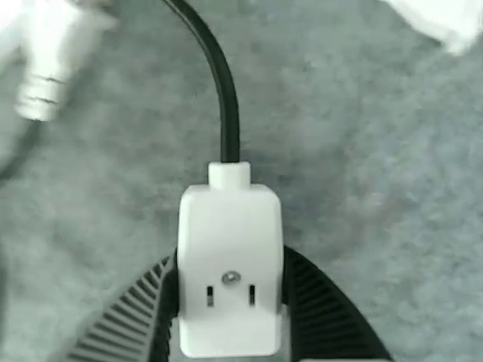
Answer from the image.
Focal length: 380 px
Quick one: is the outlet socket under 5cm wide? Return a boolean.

true

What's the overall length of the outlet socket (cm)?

around 5.7cm

